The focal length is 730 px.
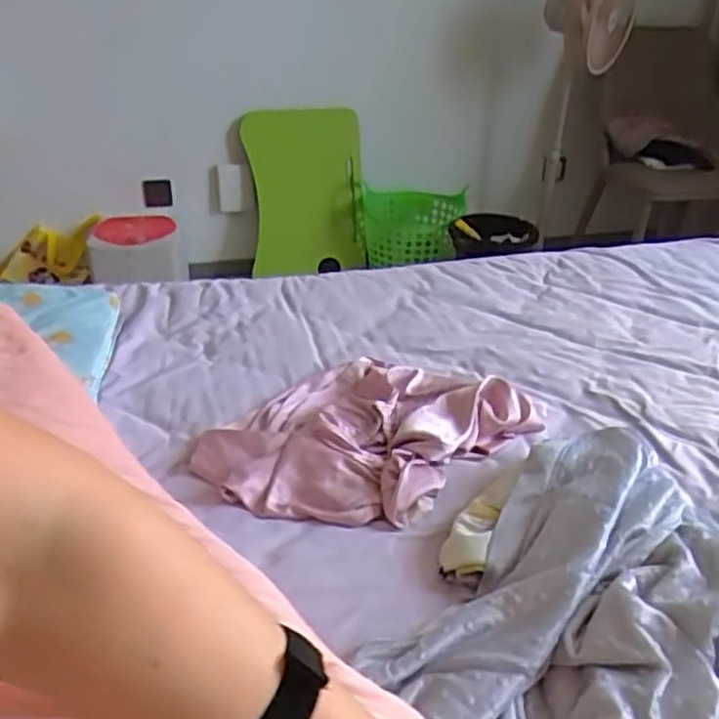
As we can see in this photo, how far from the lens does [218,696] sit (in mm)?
290

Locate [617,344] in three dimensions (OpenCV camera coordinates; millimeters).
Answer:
(411, -24, 1155)

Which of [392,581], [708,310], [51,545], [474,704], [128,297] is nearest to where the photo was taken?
[51,545]

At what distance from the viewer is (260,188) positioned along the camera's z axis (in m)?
2.06

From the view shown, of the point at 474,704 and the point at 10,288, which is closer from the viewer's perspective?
the point at 474,704

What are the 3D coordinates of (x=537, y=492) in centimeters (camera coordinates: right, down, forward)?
(19.0, 14.2, 77.4)

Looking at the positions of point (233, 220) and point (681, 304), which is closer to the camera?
point (681, 304)

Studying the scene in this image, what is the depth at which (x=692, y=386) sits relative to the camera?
1064mm

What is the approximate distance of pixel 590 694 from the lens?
0.57 m

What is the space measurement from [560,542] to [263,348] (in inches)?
21.20

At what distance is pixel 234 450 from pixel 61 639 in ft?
1.91

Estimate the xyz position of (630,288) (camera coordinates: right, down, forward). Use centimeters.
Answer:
(49.2, -12.9, 132.0)

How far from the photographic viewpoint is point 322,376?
3.260 ft

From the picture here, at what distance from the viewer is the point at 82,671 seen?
275 mm

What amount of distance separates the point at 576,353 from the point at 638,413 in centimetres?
17.0

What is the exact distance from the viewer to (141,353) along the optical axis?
3.383ft

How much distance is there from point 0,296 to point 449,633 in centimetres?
73.3

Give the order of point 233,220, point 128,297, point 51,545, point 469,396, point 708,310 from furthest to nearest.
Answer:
point 233,220, point 708,310, point 128,297, point 469,396, point 51,545

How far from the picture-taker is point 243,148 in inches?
78.03

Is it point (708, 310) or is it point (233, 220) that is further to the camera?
point (233, 220)

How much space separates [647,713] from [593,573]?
124mm

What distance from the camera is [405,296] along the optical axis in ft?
4.10

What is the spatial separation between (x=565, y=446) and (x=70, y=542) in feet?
2.12
